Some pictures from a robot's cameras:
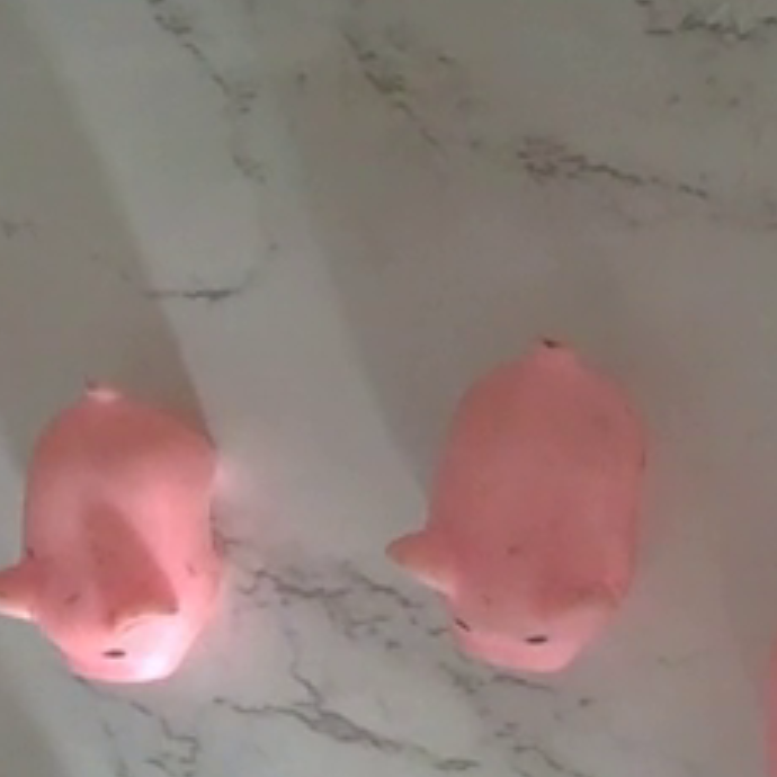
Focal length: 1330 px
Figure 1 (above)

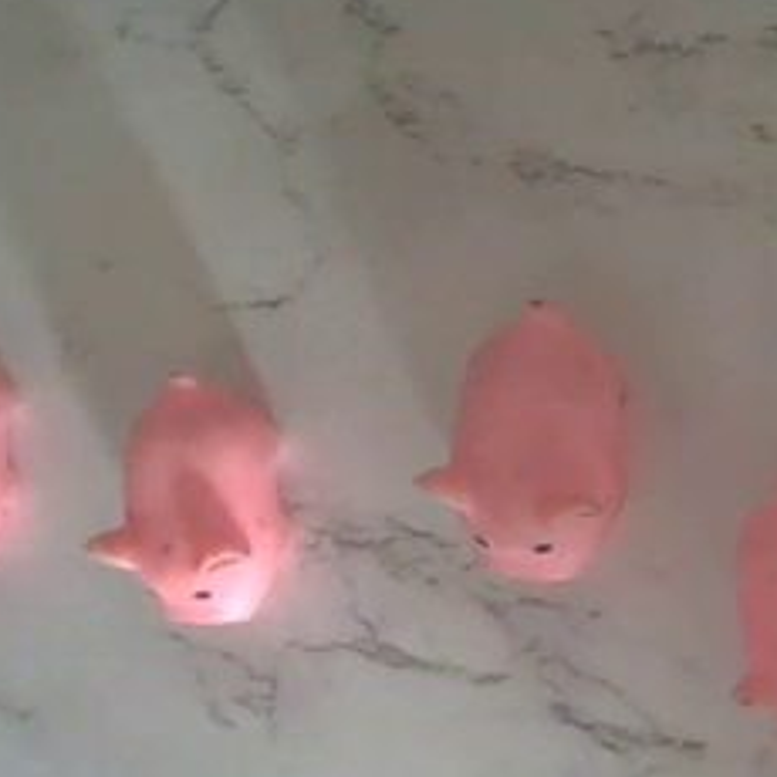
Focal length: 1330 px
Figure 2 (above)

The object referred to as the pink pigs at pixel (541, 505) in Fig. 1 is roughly 0.044 m long.
